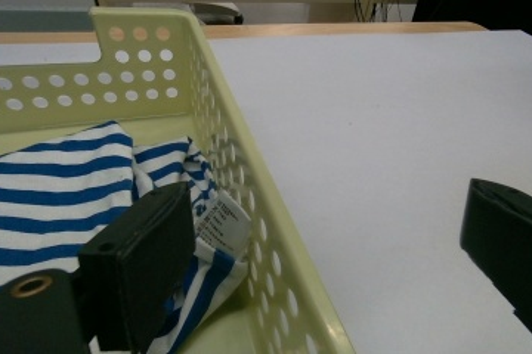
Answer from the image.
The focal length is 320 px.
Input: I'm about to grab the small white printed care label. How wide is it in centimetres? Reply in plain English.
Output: Around 2.4 centimeters across.
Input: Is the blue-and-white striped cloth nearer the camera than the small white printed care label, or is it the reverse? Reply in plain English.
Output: The small white printed care label, it seems.
